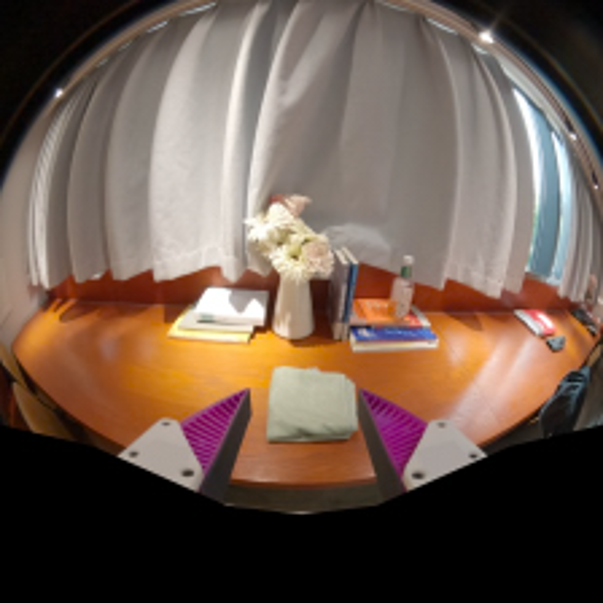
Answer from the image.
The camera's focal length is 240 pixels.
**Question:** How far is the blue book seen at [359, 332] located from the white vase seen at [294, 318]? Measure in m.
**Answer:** 0.198 meters

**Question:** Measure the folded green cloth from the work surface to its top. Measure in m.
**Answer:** 0.033 meters

